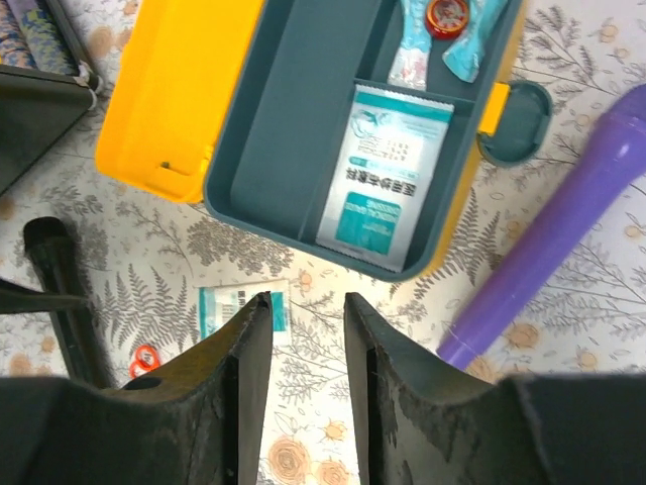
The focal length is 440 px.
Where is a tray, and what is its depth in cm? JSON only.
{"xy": [302, 111], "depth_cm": 29.8}
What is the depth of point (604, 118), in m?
0.291
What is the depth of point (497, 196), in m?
0.346
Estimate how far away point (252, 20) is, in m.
0.333
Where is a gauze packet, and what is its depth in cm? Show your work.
Pixel: (388, 173)
Opposite edges: (337, 165), (428, 189)
Apparent span = sqrt((428 - 337)**2 + (189 - 165)**2) = 94 px
Real span ~ 5.8 cm
Distance from the camera = focal length * real span / apparent span = 440 * 5.8 / 94 = 27.1 cm
